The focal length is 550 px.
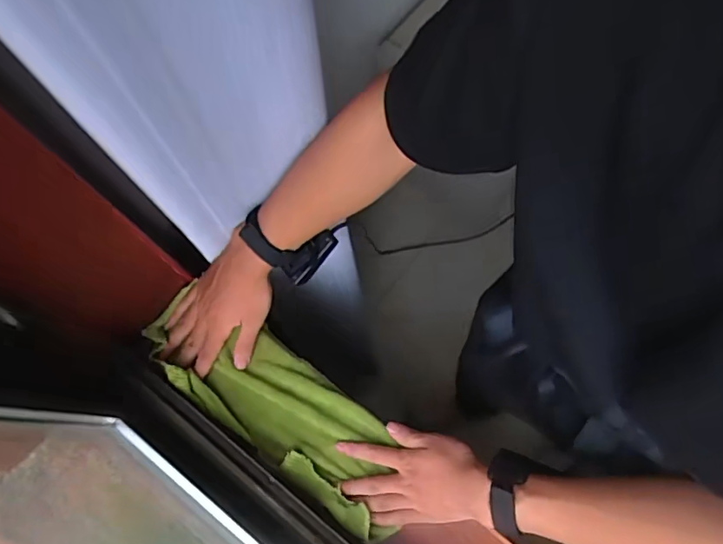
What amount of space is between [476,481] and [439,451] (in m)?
0.052

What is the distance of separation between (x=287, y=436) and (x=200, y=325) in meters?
0.158

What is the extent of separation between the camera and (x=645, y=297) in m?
0.296

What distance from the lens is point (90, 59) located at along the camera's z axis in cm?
31.4

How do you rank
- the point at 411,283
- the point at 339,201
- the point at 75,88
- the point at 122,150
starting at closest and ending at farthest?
the point at 75,88 → the point at 122,150 → the point at 339,201 → the point at 411,283

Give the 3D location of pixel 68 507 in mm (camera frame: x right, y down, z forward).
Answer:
(-330, 267, 619)

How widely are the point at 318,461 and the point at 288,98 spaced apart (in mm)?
372

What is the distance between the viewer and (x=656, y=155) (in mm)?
247

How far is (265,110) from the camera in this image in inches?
17.81

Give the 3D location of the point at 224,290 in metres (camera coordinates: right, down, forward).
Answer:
(-0.151, 0.022, 0.616)

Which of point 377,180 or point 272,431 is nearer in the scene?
point 377,180

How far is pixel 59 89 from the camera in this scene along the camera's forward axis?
1.084 ft

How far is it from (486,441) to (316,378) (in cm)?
90.5

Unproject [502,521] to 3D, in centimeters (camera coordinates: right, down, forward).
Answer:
(13.0, 23.0, 48.1)

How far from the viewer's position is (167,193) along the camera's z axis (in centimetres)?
48.0

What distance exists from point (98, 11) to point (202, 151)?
159mm

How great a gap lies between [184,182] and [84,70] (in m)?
0.157

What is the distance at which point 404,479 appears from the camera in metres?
0.562

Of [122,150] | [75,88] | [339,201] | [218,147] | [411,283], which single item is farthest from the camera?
[411,283]

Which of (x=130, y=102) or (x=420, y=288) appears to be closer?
(x=130, y=102)

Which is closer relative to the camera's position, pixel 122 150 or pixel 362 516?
pixel 122 150

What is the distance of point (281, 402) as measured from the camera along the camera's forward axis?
61.6cm

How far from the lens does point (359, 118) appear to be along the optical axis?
47.2 cm
